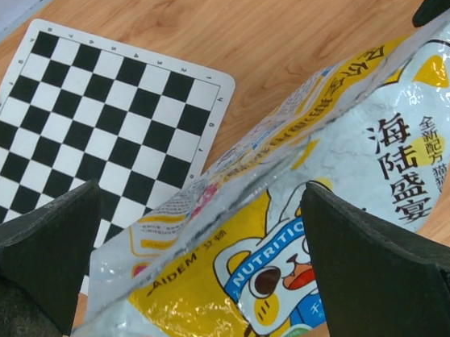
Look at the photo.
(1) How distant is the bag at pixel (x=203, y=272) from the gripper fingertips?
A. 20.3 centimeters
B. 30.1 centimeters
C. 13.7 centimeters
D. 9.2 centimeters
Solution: D.
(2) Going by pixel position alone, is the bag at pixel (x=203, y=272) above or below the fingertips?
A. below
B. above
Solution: A.
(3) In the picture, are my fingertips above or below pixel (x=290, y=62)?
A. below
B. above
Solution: A.
